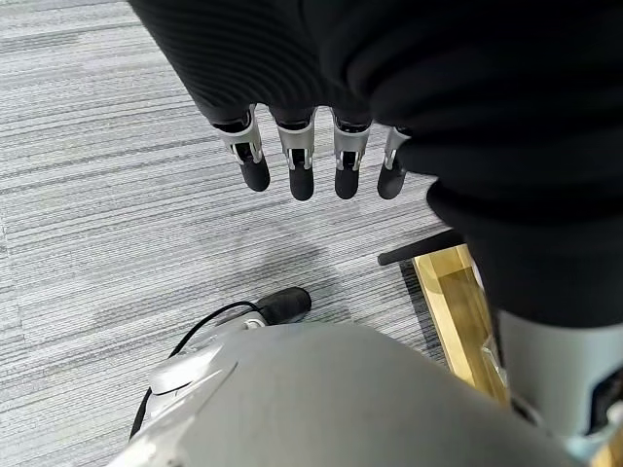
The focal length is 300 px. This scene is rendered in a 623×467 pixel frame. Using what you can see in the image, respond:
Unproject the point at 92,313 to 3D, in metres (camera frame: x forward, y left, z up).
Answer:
(0.555, 0.409, -0.114)

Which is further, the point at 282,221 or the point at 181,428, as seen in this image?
the point at 282,221

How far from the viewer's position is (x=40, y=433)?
514mm

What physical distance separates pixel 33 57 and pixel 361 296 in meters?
0.826

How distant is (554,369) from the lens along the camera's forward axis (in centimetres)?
6.3

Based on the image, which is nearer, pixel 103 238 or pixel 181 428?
pixel 181 428

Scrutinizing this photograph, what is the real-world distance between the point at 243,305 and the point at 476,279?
1.463 feet

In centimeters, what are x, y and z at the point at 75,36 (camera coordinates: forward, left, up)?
(62.5, 50.2, 44.5)

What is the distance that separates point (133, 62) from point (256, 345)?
74.0 cm

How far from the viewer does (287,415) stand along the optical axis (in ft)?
0.315

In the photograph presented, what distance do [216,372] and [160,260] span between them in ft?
1.669

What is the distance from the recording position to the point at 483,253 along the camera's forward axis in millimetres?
63

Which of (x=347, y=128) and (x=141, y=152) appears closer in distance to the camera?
(x=347, y=128)

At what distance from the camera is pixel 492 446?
0.071 m

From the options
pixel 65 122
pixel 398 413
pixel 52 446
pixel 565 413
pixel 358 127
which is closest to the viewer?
pixel 565 413

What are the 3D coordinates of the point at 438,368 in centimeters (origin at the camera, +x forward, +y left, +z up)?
(10.1, -4.0, -3.9)

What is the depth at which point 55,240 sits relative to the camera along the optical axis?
0.563 m

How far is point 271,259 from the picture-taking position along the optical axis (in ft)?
2.059

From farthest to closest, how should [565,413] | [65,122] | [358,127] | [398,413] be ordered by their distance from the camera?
[65,122]
[358,127]
[398,413]
[565,413]

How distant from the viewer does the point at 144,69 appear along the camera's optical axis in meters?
0.641

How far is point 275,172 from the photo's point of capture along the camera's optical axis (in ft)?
2.161

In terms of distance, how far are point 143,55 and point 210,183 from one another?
31.1cm

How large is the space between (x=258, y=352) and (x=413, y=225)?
0.620 meters
